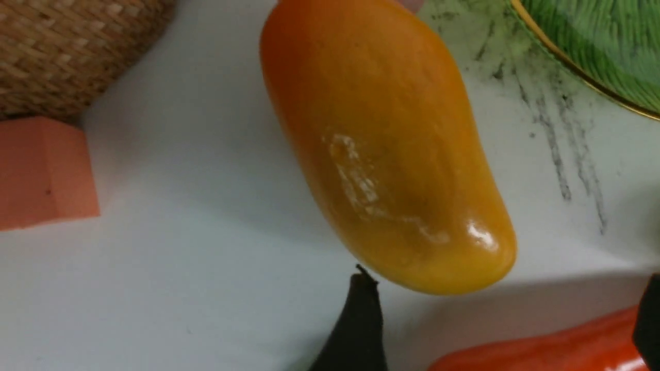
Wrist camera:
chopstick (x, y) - no chopstick visible
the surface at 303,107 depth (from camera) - 139 mm
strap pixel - strap not visible
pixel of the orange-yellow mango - 381,149
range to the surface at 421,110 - 141 mm
